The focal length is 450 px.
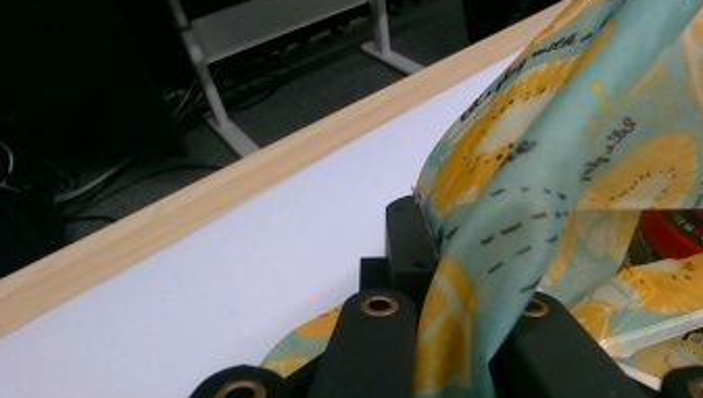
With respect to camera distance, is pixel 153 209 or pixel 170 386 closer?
pixel 170 386

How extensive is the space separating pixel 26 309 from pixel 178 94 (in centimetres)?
157.2

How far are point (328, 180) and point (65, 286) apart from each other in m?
0.21

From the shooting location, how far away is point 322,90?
1.86 metres

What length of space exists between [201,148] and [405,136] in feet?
4.71

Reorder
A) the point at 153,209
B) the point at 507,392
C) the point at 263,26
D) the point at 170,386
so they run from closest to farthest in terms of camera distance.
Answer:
the point at 507,392, the point at 170,386, the point at 153,209, the point at 263,26

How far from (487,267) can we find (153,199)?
1604 mm

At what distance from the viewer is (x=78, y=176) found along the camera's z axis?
1621 mm

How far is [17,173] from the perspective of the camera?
52.61 inches

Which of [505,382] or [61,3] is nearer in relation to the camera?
[505,382]

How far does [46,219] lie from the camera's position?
1.36m

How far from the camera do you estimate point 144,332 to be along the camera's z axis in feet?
0.95

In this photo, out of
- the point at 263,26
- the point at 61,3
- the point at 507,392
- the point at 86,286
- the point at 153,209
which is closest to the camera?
the point at 507,392

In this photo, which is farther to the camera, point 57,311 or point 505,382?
point 57,311

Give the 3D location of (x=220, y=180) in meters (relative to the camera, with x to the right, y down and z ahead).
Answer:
(-0.118, -0.017, 0.419)

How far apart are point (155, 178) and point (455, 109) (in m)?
1.42

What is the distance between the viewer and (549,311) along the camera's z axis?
0.07 metres

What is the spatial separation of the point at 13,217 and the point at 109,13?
1.755ft

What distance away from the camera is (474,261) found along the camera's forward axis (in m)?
0.07

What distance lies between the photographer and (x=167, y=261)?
329 millimetres

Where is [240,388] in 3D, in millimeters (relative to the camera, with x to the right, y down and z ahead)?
(-15, 26, 62)

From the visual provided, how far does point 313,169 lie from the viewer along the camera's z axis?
0.38m

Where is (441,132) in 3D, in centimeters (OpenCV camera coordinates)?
(7.8, -5.8, 39.0)
